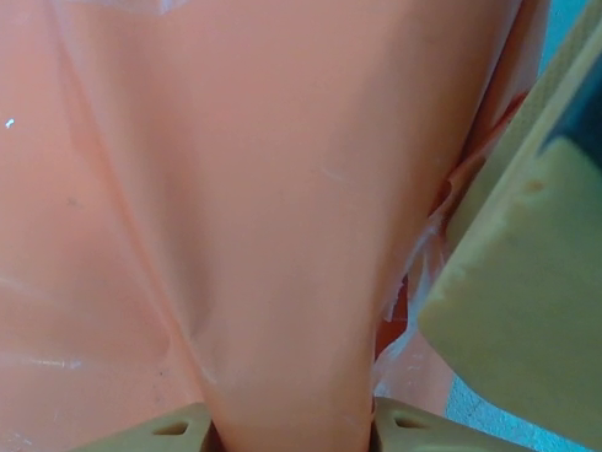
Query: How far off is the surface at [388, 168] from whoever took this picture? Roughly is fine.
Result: Approximately 81 millimetres.
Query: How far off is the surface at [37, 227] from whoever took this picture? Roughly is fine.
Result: Approximately 115 millimetres.
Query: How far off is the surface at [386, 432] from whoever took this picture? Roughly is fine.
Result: Approximately 75 millimetres.
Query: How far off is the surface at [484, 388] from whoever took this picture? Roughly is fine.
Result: Approximately 60 millimetres.
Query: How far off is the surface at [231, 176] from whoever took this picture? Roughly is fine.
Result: Approximately 89 millimetres.
